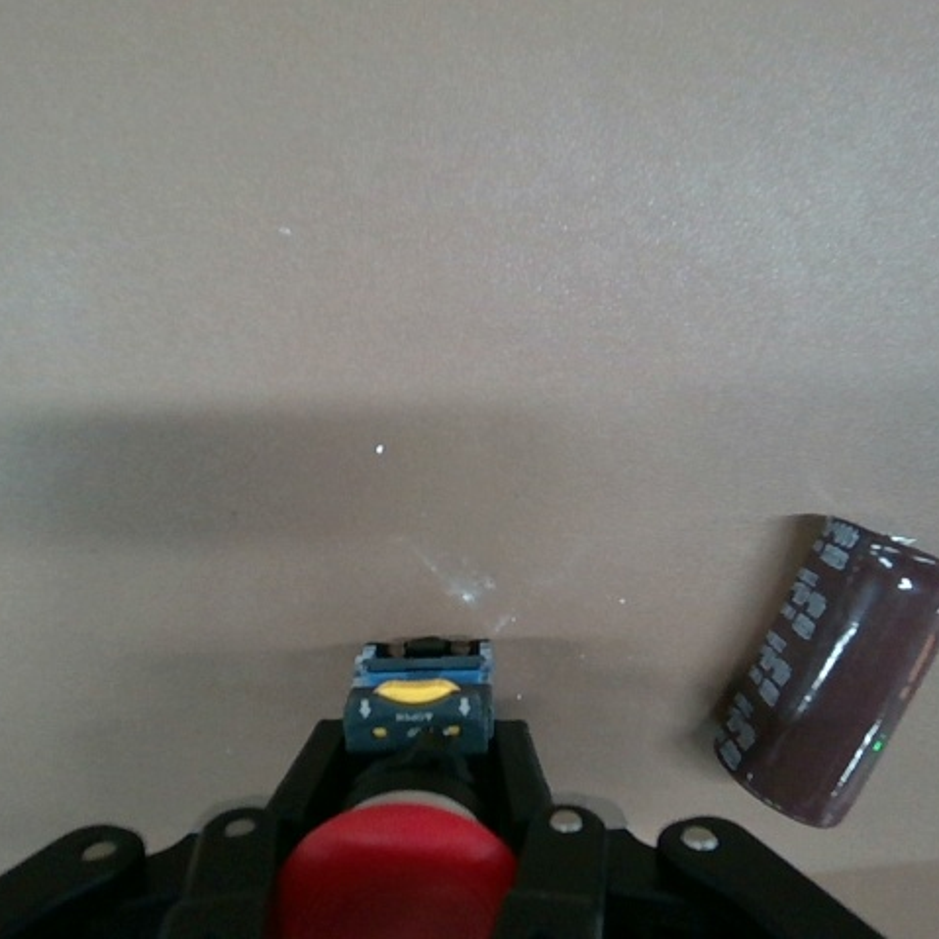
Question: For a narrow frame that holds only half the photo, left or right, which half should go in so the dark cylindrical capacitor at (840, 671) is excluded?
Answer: Left.

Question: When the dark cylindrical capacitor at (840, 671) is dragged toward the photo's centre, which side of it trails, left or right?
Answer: Right.

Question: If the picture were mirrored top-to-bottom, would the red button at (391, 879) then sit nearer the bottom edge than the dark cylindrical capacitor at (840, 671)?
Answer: No.

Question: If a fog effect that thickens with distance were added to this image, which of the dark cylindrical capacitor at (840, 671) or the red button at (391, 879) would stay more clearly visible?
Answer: The red button.

